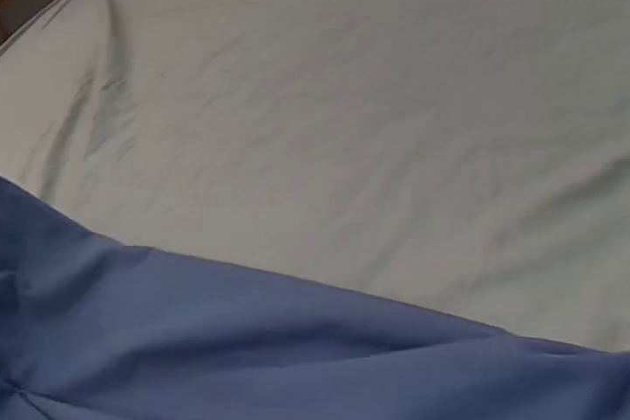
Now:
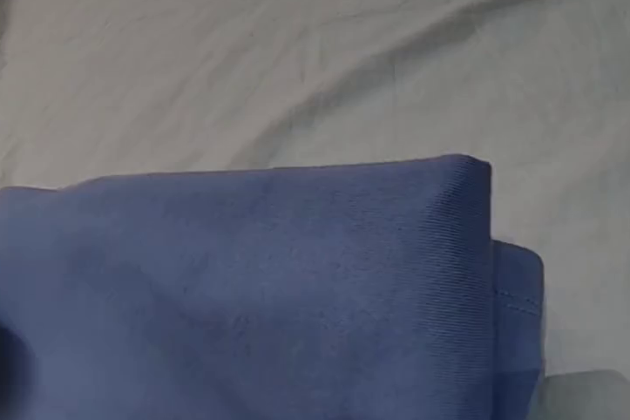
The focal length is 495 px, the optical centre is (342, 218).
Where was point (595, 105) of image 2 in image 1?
out of view
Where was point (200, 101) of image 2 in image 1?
[376, 204]
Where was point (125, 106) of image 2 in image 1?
[293, 191]
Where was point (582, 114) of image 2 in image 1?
out of view
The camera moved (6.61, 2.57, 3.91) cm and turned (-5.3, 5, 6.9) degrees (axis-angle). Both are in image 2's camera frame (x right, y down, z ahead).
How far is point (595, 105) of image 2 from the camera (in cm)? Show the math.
Match in image 1: out of view, so can't triangulate
Estimated depth ≈ 17.4 cm
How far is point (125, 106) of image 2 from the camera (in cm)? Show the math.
Match in image 1: (293, 191)
Lens distortion: too large to triangulate
Estimated depth ≈ 26.9 cm
